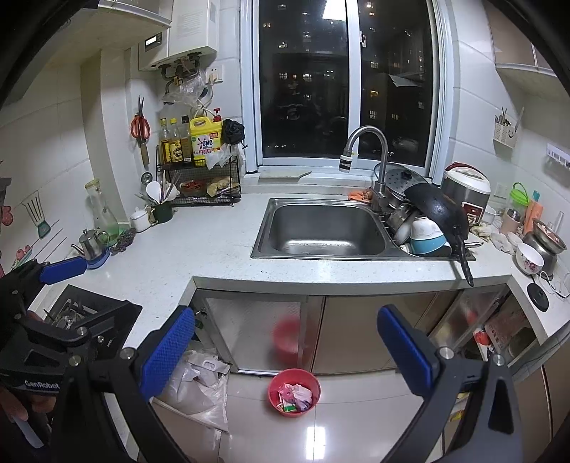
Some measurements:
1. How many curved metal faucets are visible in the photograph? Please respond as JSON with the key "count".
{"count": 1}
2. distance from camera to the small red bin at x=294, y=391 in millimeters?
I'd say 772 millimeters.
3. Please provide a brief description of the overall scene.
The photograph shows a kitchen with a pale countertop, white tiled walls and a window that is dark outside. Bottles, utensils and cookware are arranged along the counter. Parts of a black gripper with blue pads are visible in the foreground.
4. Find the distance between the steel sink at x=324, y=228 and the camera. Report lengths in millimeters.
906 millimeters.
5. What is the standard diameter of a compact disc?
A standard compact disc is 12 centimetres in diameter.
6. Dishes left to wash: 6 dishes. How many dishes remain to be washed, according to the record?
6 dishes remain.
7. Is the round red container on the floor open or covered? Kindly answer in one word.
Open
